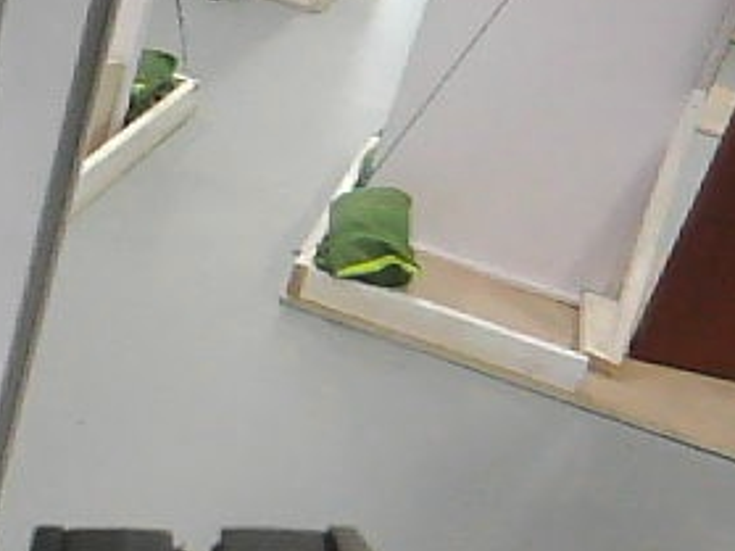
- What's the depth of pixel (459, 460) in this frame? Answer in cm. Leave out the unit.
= 233.5
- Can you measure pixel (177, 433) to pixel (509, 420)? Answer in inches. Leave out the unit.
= 27.9
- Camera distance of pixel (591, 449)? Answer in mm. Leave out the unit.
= 2518
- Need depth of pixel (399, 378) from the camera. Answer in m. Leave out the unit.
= 2.553
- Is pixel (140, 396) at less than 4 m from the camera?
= yep
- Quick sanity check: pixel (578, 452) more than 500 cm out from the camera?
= nope
